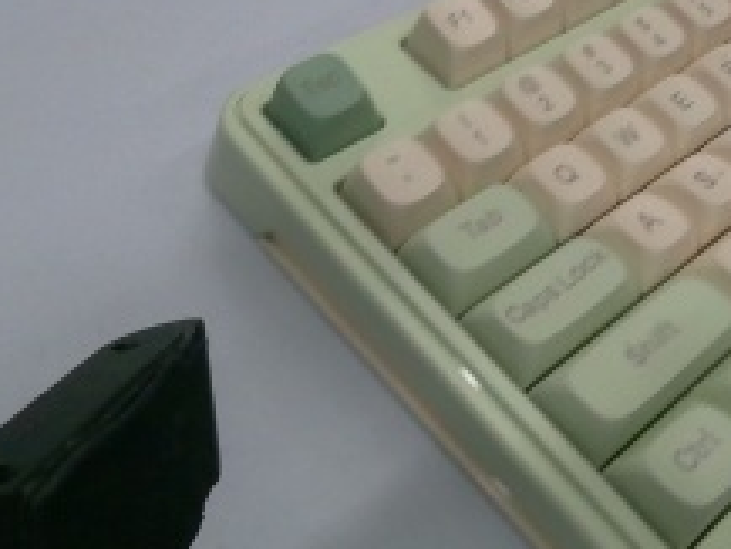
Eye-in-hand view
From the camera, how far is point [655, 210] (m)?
0.142

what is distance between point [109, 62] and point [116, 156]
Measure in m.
0.039

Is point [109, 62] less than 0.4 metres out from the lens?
yes

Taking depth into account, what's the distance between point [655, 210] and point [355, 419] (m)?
0.075

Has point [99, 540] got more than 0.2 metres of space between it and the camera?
no

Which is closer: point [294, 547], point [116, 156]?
point [294, 547]

